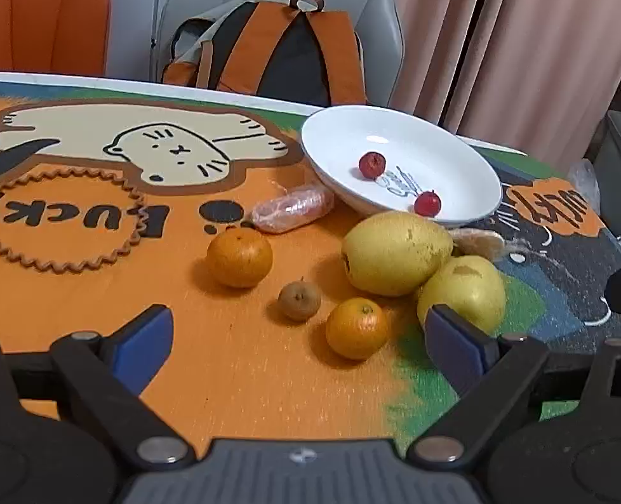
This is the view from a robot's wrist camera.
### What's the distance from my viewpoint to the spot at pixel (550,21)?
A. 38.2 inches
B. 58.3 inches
B

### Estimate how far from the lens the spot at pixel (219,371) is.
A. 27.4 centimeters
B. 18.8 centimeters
A

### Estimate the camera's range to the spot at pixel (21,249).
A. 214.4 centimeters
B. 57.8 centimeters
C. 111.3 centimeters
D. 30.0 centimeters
D

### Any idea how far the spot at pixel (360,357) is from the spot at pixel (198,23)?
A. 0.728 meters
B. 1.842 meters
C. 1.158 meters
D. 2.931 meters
A

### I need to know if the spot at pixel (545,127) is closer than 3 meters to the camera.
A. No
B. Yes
B

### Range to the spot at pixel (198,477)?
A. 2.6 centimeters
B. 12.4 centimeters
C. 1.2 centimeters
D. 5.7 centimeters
D

